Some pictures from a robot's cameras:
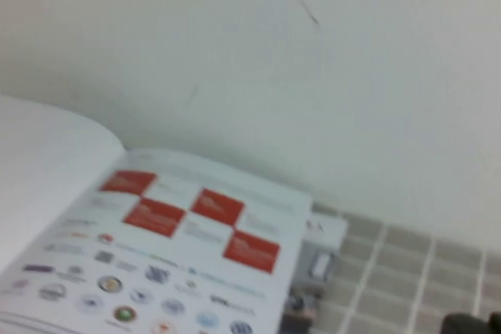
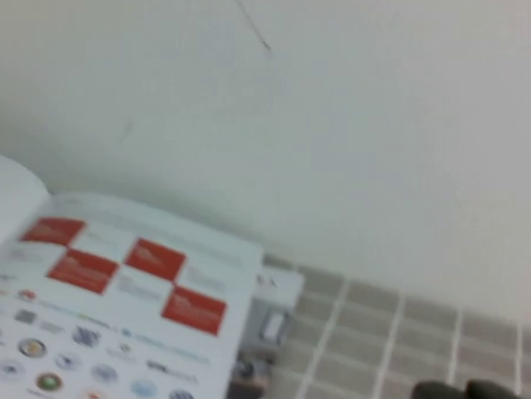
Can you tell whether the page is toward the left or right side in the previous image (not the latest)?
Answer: left
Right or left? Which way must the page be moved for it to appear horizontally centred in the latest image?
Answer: right
